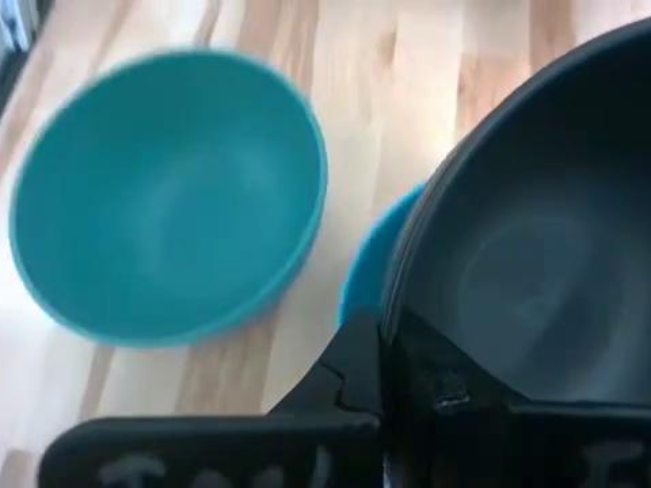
Input: How far is the black bowl near (598, 244) from me, looking through this camera? (in centimetres)
Output: about 13.7 centimeters
Input: Find the depth of the spot at (366, 320). (in centimetres)
Output: about 9.4 centimeters
Input: Please report the distance between the lens and the spot at (533, 52). (in centimetres)
Output: about 28.6 centimeters
